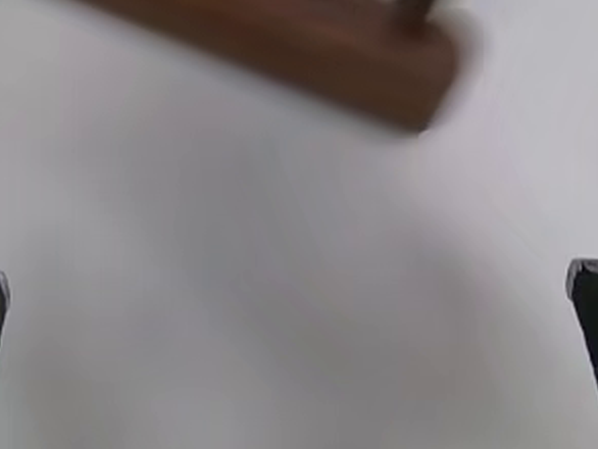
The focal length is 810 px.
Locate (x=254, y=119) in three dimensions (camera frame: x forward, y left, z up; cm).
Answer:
(19.6, 1.1, 2.5)

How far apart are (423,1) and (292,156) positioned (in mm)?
47

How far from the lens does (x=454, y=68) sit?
0.19 metres

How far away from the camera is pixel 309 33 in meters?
0.19

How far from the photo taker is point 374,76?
7.53 inches

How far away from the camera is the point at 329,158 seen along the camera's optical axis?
19.5 cm

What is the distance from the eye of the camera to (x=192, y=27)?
19.8cm

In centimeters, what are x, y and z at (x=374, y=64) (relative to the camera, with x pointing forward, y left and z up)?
(18.9, -1.7, 3.7)

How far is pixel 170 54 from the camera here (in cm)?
20.1

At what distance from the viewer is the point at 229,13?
0.19 metres

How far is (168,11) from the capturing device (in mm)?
198

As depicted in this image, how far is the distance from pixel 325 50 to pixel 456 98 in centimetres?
4.1

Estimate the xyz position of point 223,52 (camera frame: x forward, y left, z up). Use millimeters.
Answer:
(200, 19, 43)

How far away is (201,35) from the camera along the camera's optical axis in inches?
7.84
